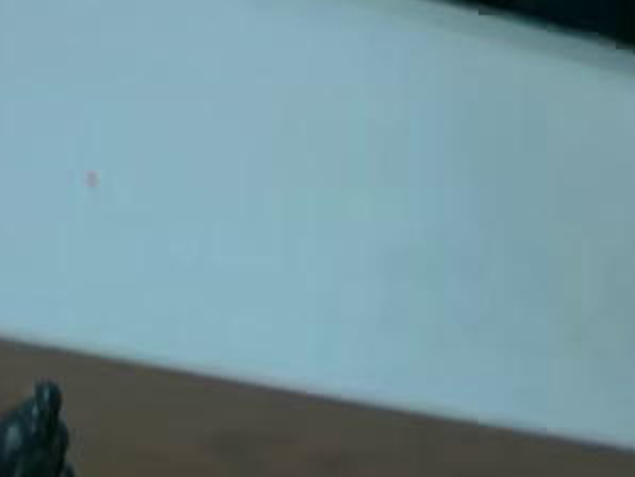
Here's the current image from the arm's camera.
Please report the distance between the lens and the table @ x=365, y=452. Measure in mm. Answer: 608 millimetres
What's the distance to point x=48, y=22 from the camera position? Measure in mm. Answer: 592 millimetres
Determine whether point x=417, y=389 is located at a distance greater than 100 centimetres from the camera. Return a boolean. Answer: False
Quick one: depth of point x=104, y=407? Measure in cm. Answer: 60.3 centimetres
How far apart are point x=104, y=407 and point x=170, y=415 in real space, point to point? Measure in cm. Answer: 5.3 centimetres
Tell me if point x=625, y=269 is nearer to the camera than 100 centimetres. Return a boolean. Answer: True
